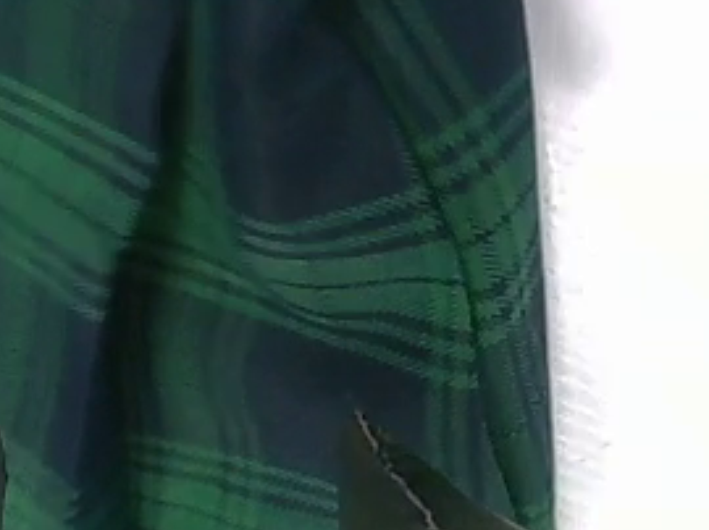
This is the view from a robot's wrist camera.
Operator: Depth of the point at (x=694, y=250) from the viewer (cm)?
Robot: about 21.0cm
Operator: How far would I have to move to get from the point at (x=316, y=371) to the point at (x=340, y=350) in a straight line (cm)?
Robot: about 0.9cm
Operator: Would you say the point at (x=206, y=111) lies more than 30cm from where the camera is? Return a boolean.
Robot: false
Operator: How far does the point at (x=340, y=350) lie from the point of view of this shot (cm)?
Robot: about 20.7cm
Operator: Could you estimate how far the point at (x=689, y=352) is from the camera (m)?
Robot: about 0.222m
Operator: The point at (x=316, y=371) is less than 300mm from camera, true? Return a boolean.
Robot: true
